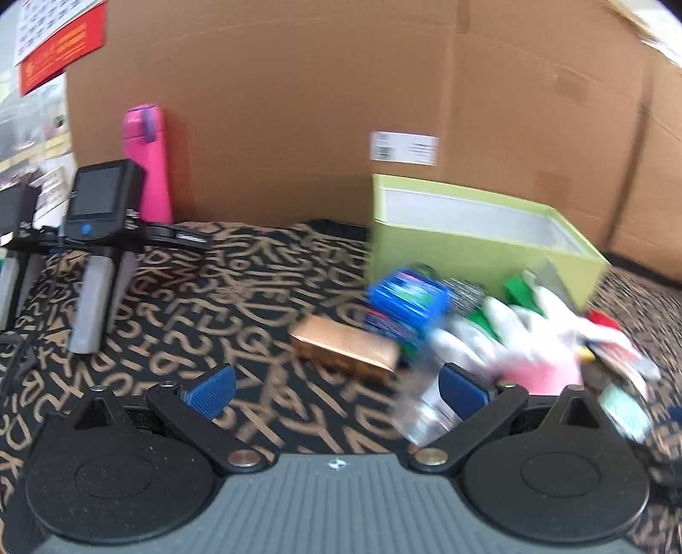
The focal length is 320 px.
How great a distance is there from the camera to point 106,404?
0.230ft

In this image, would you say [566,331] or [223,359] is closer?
[566,331]

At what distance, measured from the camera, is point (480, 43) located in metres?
0.274

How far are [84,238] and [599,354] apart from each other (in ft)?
1.582

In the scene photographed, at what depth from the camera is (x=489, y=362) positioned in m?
0.222

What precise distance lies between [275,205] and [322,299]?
0.637 ft

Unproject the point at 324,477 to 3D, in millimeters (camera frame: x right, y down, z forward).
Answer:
(-2, 37, 55)

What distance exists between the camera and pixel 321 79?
0.335 m

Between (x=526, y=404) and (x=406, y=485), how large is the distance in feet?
0.177

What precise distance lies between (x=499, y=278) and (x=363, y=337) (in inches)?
6.25

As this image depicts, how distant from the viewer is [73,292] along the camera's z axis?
304 millimetres

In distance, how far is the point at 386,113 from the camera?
13.91 inches

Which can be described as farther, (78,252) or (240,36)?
(78,252)

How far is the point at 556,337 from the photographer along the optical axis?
190 mm

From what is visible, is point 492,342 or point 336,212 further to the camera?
point 336,212

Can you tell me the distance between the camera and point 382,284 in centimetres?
25.8

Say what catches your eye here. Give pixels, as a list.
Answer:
- crumpled clear plastic cup (426, 410)

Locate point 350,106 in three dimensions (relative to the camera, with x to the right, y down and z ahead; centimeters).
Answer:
(1.7, -22.9, 35.3)
